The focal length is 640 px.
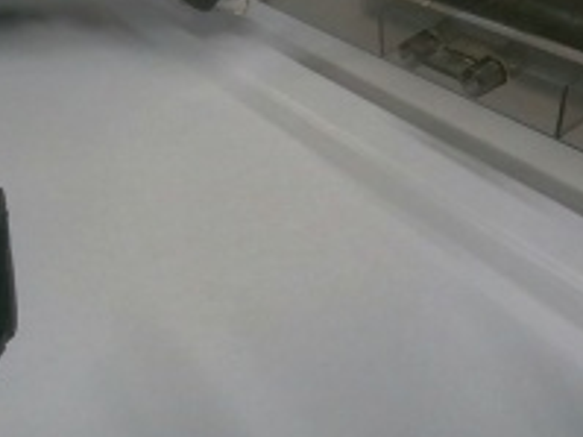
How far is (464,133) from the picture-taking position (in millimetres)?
247

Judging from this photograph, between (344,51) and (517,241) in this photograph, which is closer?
(517,241)

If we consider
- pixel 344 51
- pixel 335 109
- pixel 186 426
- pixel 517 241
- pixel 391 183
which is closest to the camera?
pixel 186 426

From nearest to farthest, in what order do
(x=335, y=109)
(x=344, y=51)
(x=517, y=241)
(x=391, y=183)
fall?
(x=517, y=241)
(x=391, y=183)
(x=335, y=109)
(x=344, y=51)

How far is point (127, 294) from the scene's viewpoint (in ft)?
0.648

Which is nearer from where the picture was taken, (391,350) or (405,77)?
(391,350)

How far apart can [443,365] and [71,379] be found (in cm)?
10.1

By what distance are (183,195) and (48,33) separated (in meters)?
0.175

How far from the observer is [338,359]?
6.90 inches

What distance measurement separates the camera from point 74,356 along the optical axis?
181 mm

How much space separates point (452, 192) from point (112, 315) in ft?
0.393

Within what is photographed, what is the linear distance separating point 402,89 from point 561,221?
0.094m

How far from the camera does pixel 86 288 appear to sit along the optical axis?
7.87 inches

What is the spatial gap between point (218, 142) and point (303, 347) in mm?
106

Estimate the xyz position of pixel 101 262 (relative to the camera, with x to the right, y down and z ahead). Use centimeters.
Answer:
(-6.3, 1.4, 20.8)

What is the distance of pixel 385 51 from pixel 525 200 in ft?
0.232

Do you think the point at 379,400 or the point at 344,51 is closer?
the point at 379,400

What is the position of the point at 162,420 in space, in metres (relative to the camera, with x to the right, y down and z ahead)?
(-0.033, 0.052, 0.165)

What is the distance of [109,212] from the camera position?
0.742 ft

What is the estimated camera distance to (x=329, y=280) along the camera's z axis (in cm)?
19.6

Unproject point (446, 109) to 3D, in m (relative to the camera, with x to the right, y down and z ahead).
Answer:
(0.063, -0.044, 0.259)

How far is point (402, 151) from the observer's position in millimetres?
242

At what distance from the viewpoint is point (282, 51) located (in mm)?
306
